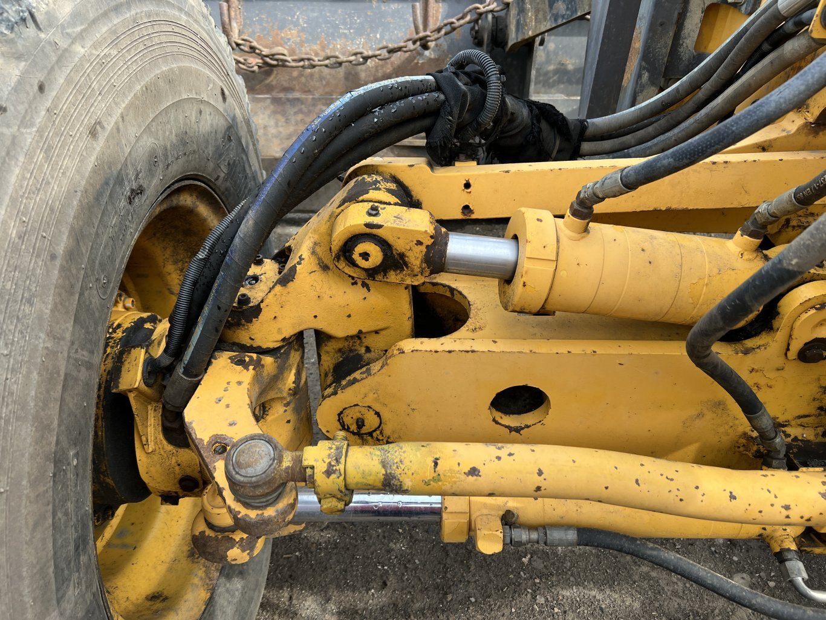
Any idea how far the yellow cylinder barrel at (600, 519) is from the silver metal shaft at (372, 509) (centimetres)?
About 26.6 cm, straight-line.
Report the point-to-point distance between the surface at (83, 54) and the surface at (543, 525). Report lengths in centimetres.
My estimate is 68.6 cm.
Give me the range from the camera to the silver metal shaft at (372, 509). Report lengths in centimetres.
That's 82.8 cm.
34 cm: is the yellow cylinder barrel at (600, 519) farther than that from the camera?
yes
